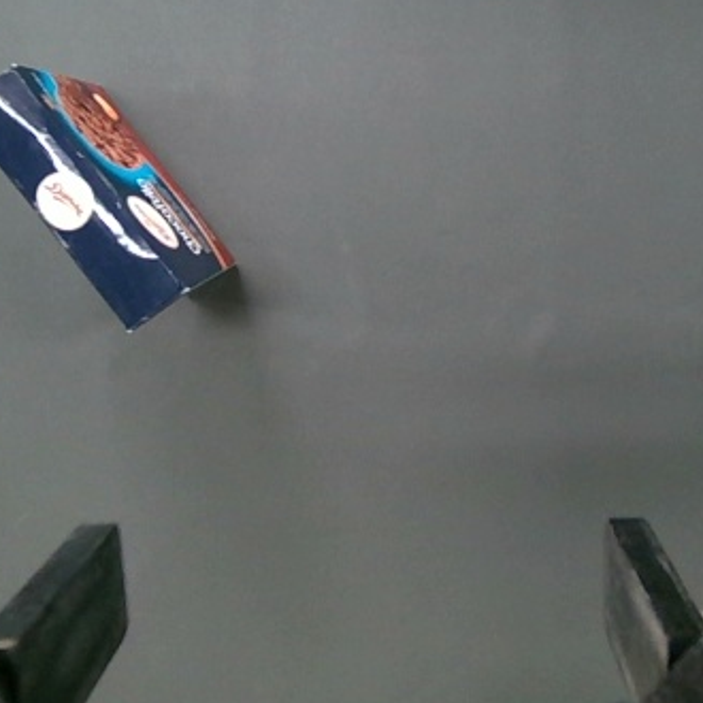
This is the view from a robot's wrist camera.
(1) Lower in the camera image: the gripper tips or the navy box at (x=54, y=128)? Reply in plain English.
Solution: In the camera image, the gripper tips appear lower than the navy box at (x=54, y=128).
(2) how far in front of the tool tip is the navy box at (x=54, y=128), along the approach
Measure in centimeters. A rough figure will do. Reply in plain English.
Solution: Around 30 cm forward.
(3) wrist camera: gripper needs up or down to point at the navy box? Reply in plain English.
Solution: Looks like up.
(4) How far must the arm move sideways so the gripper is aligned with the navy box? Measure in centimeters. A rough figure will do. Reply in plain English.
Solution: Approximately 18 cm to the left.
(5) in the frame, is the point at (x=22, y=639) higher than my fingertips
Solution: No.
